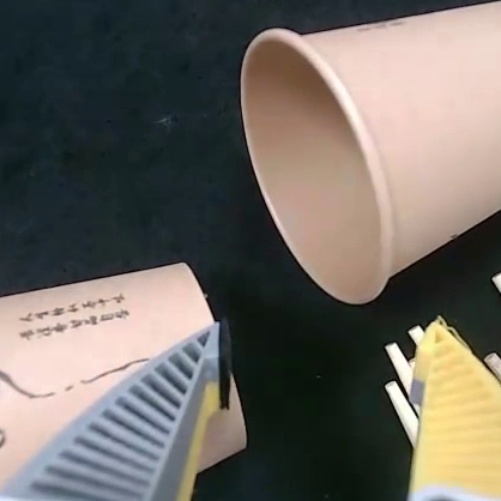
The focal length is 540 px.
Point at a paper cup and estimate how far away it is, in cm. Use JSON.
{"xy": [393, 131], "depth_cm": 11.0}
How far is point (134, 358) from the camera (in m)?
0.118
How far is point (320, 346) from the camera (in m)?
0.181
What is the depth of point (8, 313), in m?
0.119
